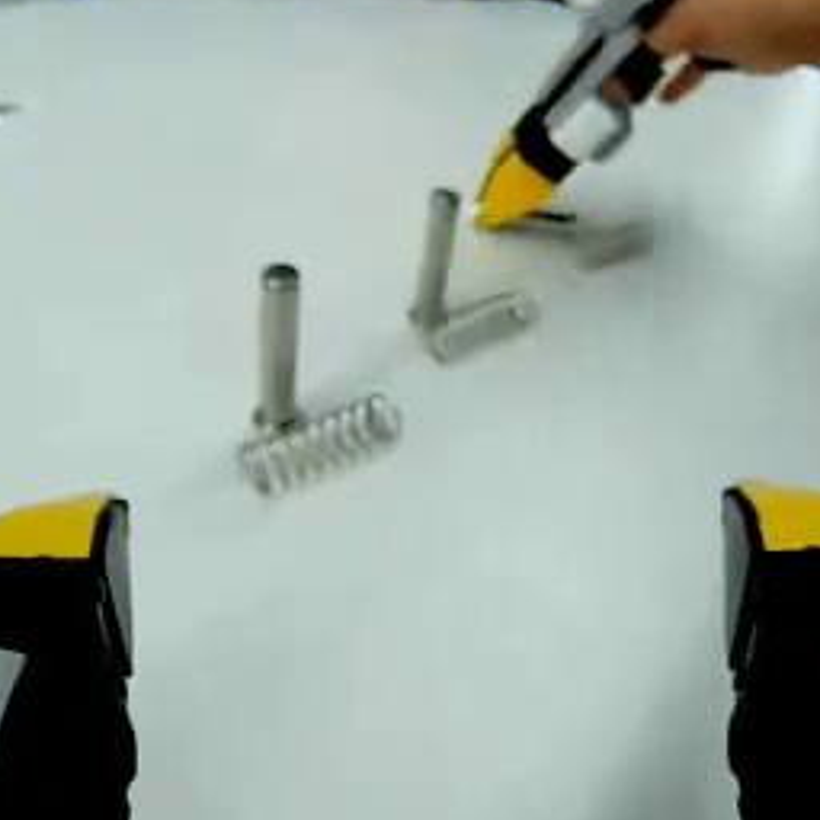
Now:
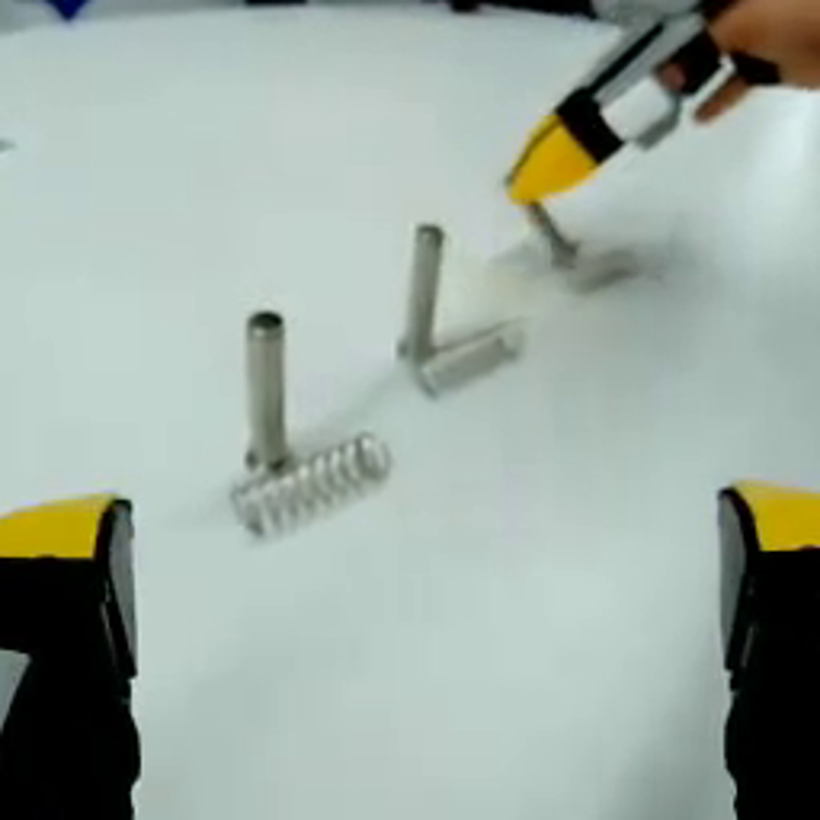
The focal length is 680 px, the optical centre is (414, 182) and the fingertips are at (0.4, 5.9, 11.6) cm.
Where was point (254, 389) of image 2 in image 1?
[266, 344]
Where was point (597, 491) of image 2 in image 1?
[606, 464]
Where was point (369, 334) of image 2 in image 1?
[381, 297]
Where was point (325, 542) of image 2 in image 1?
[333, 506]
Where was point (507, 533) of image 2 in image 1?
[517, 501]
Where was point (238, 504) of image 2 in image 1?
[245, 463]
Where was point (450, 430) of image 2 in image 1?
[459, 398]
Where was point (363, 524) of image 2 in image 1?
[371, 490]
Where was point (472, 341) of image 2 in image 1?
[484, 307]
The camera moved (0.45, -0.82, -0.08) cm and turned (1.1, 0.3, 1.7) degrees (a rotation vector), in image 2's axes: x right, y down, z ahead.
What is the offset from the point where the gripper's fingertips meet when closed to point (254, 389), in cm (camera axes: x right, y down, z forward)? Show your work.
Same point in image 1: (266, 344)
Lens distortion: too large to triangulate
Depth ≈ 19.4 cm
Right of the camera ≈ -4.8 cm
Down from the camera ≈ 6.2 cm
Offset = (right, down, depth) − fingertips = (-4.8, 6.2, 19.4) − (0.4, 5.9, 11.6) = (-5.2, 0.3, 7.8) cm
Between the fingers? no
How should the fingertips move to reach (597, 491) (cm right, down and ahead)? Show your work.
Same point in image 1: (606, 464)
Lens distortion: too large to triangulate
Depth ≈ 21.2 cm
Right of the camera ≈ 6.3 cm
Down from the camera ≈ 10.7 cm
Offset = (right, down, depth) − fingertips = (6.3, 10.7, 21.2) − (0.4, 5.9, 11.6) = (5.9, 4.8, 9.6) cm
Between the fingers? no
